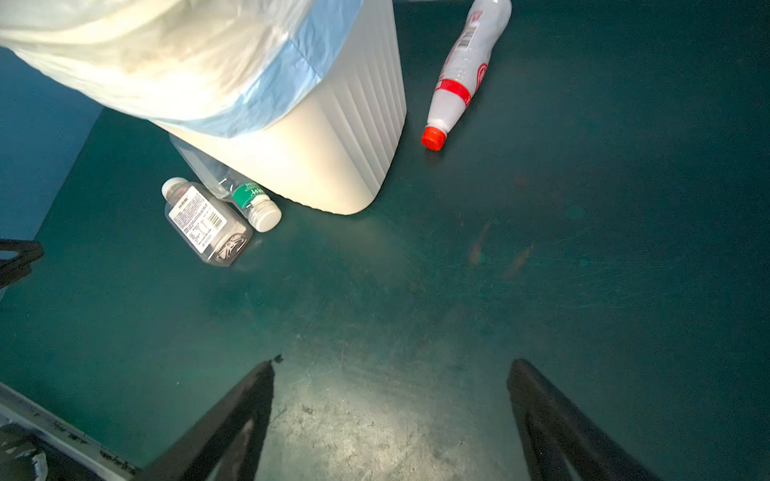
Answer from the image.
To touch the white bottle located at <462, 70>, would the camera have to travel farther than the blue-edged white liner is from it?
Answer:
Yes
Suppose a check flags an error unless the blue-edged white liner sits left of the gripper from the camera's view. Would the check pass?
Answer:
Yes
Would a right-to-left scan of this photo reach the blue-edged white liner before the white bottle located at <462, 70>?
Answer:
No
